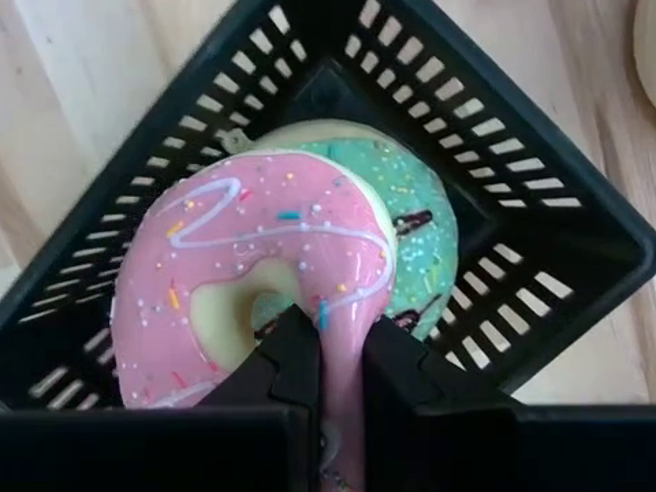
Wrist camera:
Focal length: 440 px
Question: depth check: the green donut at pixel x=421, y=234 beyond the pink donut at pixel x=250, y=279? (Y/N)
Answer: Y.

Question: What's the extra depth of the point at x=104, y=261 beyond the point at x=346, y=279 (centimeters)? Use a full sentence.
Answer: The offset in depth of the point at x=104, y=261 relative to the point at x=346, y=279 is 4.2 centimetres.

Question: What's the 3D distance the black basket at pixel x=544, y=295 to the pink donut at pixel x=250, y=279 (centimeters)? Use a full sentence.
Answer: distance from the black basket at pixel x=544, y=295 to the pink donut at pixel x=250, y=279 is roughly 7.5 centimetres

